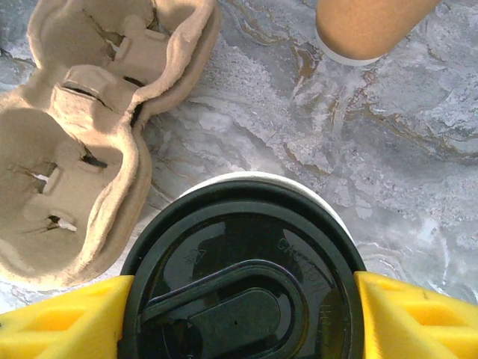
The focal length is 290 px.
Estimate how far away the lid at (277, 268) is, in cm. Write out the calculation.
Physical span ≈ 7.8 cm
Edge pixels: (122, 269), (363, 268)
Span in pixels = √((363 − 122)² + (269 − 268)²) = 241 px
Distance = focal length × physical span / span in pixels = 290 × 7.8 / 241 = 9.4 cm
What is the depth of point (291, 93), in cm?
22.4
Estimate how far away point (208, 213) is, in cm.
9.0
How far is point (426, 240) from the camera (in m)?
0.201
